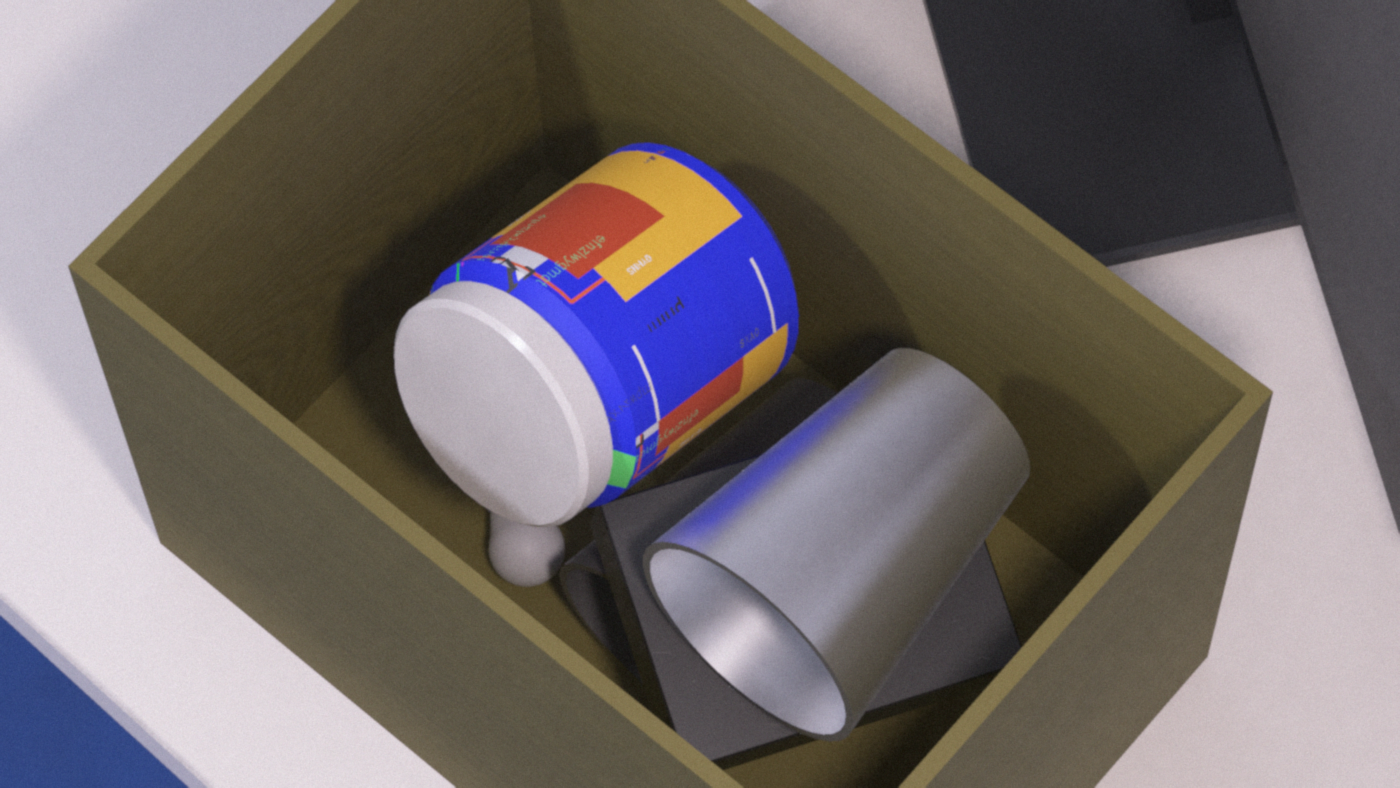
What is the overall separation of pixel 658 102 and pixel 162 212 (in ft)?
0.635

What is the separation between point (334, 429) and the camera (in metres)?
1.555

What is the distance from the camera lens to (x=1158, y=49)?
160.3 centimetres

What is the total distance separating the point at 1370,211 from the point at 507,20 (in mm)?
303

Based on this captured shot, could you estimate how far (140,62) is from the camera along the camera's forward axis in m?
1.619

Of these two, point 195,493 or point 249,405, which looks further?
point 195,493

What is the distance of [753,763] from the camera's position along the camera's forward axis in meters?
1.503

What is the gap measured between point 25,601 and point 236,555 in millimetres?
101

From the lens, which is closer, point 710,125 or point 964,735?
point 964,735

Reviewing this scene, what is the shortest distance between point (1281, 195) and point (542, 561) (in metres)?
0.295

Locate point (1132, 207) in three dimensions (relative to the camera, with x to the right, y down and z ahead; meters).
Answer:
(0.152, -0.066, 1.578)

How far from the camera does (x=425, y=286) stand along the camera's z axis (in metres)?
1.576

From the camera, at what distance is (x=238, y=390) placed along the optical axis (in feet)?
4.343

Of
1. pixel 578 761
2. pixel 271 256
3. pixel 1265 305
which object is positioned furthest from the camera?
pixel 1265 305

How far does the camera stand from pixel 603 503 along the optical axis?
139.7 centimetres

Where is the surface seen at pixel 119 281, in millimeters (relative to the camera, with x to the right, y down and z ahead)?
(-177, -34, 1364)

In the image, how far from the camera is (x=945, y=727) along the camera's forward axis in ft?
4.944
